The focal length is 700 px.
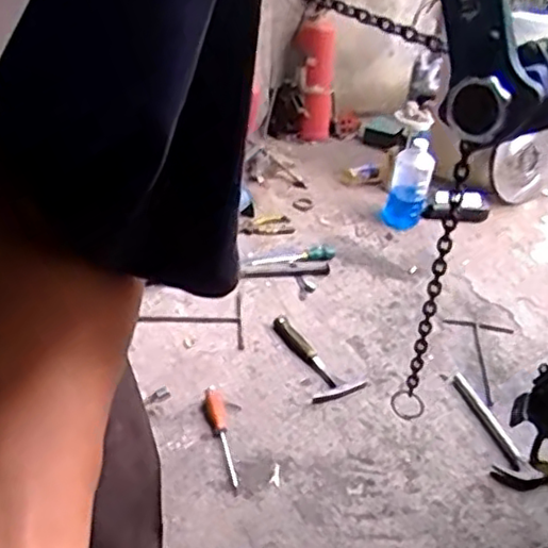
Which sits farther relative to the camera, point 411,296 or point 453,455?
point 411,296

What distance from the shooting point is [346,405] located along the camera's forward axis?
159.0 centimetres

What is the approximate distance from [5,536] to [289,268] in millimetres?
1838

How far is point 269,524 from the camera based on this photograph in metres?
1.283

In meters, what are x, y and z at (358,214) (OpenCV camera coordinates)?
(0.305, -0.208, 2.544)

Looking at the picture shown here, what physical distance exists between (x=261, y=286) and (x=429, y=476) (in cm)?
78.3

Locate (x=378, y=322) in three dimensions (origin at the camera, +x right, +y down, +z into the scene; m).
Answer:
(0.287, 0.139, 1.907)

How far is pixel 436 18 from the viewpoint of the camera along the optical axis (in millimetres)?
2282

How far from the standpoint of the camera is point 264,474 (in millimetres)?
1384

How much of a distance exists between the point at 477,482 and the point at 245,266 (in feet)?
3.152

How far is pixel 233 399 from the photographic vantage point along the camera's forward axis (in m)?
1.585

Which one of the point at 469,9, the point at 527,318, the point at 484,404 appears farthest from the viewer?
the point at 527,318

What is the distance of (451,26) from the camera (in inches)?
30.82

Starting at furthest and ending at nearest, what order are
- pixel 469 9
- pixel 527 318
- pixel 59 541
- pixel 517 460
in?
pixel 527 318
pixel 517 460
pixel 469 9
pixel 59 541

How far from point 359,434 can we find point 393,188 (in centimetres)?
119.8

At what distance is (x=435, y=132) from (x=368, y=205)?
35.8 cm

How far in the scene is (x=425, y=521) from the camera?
1.320 metres

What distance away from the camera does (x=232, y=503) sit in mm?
1326

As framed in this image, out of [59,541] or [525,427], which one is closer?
[59,541]

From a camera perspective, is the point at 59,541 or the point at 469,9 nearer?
the point at 59,541

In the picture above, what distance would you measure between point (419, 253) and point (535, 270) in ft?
1.413

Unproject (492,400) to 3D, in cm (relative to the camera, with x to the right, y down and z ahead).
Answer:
(51.8, 30.4, 163.0)

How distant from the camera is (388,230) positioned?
240.9 cm
